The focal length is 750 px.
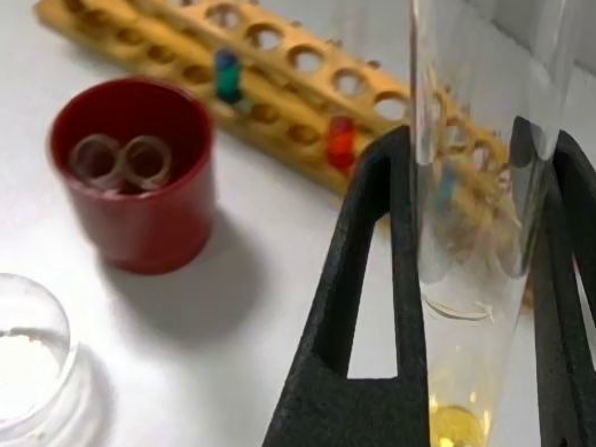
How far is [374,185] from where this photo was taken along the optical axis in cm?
13.0

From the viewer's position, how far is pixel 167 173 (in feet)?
1.460

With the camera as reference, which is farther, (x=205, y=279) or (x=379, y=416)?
(x=205, y=279)

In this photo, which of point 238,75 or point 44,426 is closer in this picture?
point 44,426

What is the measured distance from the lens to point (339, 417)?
91 millimetres

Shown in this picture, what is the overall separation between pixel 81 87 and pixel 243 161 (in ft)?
0.414

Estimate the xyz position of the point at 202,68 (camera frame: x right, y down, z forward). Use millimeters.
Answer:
(-64, -108, 526)

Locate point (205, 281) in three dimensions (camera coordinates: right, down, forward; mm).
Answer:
(-52, 33, 452)

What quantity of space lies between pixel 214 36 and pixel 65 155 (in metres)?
0.110

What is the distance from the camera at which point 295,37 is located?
44.2cm

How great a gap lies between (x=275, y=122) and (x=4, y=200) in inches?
6.79

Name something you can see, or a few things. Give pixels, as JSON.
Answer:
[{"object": "tube", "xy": [485, 104]}]

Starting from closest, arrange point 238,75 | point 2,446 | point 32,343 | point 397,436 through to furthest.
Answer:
1. point 397,436
2. point 2,446
3. point 32,343
4. point 238,75

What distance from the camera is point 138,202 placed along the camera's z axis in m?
0.377

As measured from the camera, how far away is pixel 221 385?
0.417 metres

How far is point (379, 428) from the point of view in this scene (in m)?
0.089

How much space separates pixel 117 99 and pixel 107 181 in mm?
45

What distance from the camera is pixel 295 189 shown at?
0.489 metres
